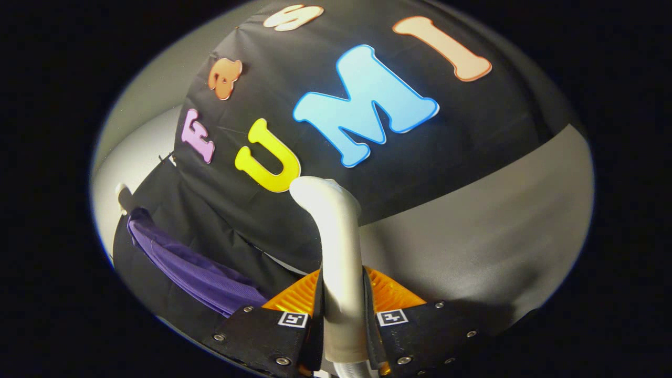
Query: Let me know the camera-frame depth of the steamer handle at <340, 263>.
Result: Looks like 114 mm.
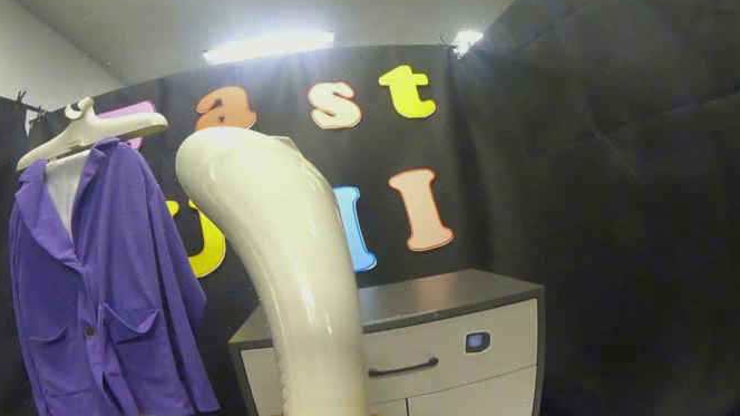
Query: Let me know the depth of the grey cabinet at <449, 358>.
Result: Looks like 496 mm.
